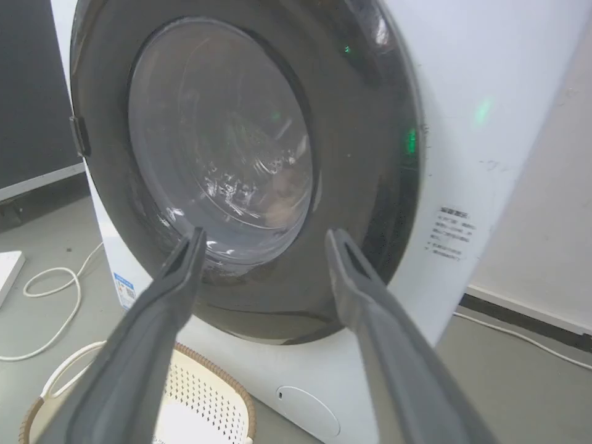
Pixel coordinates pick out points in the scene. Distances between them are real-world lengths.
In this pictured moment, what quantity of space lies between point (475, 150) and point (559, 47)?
7.8 cm

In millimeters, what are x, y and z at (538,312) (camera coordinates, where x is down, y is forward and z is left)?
(226, 809, -604)

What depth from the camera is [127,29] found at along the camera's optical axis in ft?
1.08

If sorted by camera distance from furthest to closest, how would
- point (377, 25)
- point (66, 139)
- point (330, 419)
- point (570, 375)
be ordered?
point (66, 139)
point (570, 375)
point (330, 419)
point (377, 25)

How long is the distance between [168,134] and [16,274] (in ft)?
2.54

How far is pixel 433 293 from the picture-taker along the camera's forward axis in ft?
1.01

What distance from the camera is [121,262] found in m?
0.60

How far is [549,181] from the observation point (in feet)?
2.26

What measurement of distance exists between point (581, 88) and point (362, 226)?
0.64m

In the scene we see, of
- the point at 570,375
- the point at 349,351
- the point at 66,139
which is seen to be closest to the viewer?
the point at 349,351

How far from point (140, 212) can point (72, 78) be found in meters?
0.21

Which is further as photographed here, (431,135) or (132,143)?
(132,143)

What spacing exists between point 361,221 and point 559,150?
2.089 feet

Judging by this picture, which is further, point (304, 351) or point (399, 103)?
point (304, 351)

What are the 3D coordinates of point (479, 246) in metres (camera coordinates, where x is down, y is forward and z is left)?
(0.021, 0.270, -0.152)

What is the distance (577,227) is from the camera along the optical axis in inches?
27.59

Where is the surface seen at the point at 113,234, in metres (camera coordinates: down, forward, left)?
(0.026, 0.564, 0.367)

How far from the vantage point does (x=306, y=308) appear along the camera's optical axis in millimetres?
340

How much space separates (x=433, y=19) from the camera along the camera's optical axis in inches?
8.80

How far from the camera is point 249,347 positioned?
49.6cm

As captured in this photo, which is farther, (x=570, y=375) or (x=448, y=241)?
(x=570, y=375)

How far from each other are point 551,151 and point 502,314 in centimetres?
43.4

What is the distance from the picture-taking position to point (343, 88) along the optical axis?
0.780 feet
